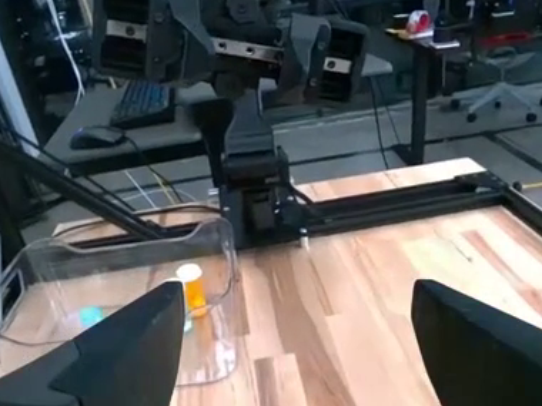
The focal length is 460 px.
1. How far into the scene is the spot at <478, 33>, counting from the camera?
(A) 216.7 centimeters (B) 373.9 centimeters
A
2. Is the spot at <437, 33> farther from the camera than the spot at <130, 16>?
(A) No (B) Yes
B
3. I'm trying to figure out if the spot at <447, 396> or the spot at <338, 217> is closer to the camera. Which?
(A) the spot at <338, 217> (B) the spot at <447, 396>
B
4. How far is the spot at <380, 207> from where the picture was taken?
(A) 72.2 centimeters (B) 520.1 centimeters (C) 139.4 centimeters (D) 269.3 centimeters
A
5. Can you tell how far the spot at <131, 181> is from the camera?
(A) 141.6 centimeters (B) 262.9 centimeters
B
